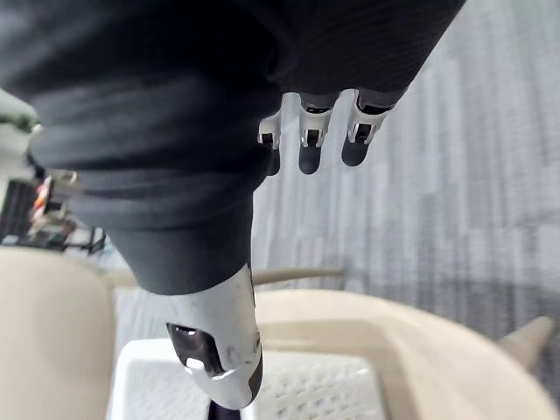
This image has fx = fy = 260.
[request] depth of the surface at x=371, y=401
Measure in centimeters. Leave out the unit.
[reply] 19.3
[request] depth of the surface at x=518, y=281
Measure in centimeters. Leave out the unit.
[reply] 46.5
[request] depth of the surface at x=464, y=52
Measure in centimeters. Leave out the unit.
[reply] 61.5
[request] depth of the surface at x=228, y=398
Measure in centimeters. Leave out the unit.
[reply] 8.6
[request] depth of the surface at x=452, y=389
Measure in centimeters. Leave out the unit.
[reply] 16.9
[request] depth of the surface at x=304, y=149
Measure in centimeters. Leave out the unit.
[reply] 18.0
